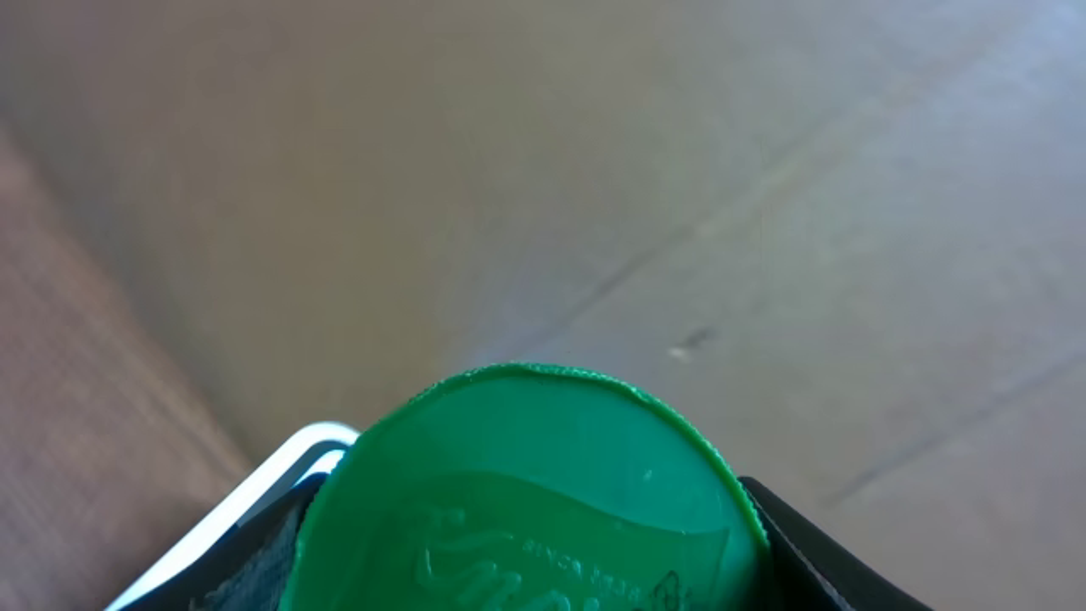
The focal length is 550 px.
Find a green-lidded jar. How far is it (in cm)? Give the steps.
Location: (533, 494)
Edge pixels: (324, 487), (740, 487)
Apparent span = 740 - 324 = 416 px
Real span: about 5.6 cm
Distance = focal length * real span / apparent span = 550 * 5.6 / 416 = 7.4 cm
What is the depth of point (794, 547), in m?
0.068
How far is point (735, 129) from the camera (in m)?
0.242
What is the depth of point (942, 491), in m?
0.236
